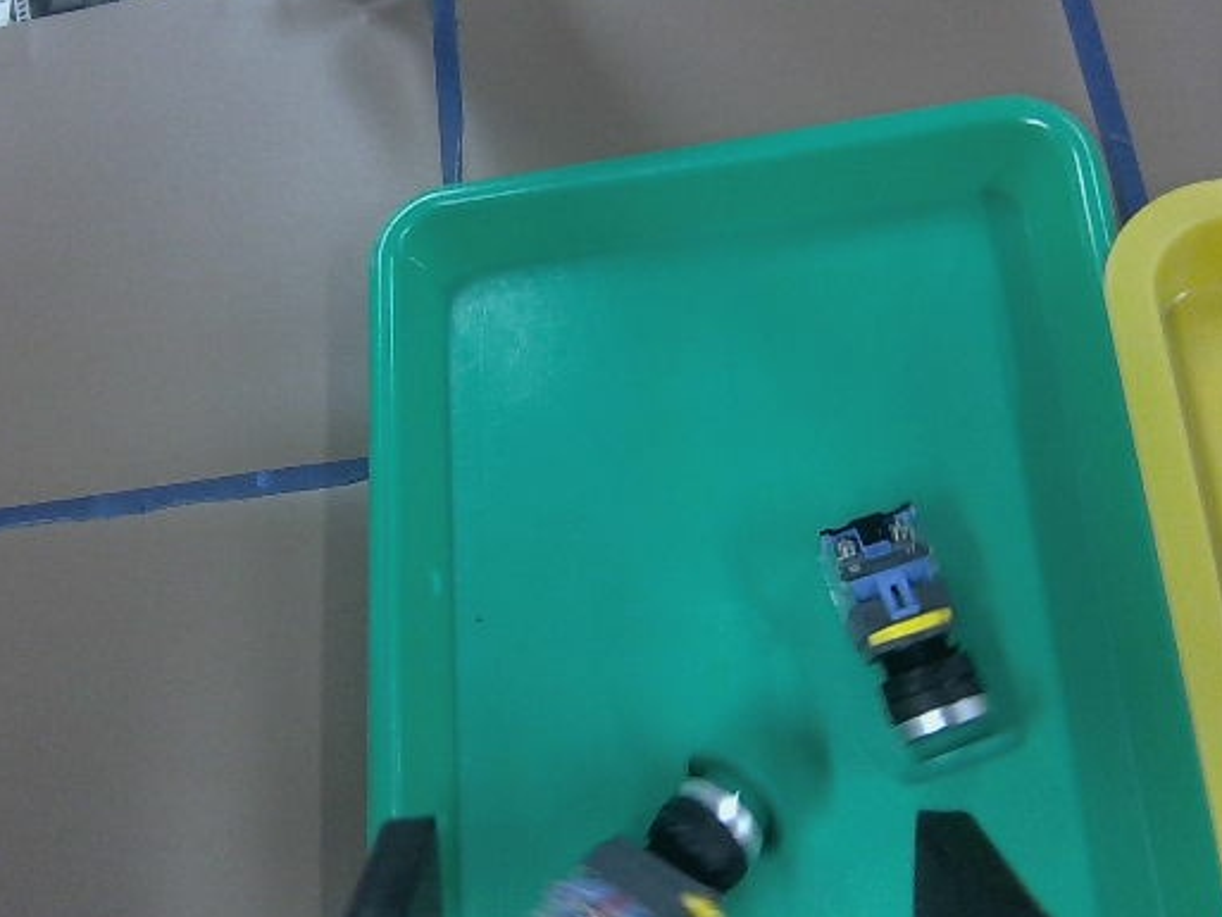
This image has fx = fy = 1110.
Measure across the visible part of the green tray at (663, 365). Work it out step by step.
True span ≈ 24.2 cm
Edge pixels: (373, 673), (1151, 546)
Span in pixels = sqrt((1151 - 373)^2 + (673 - 546)^2) = 788 px
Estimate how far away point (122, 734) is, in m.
0.398
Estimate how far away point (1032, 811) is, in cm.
33.4
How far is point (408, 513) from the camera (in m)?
0.377
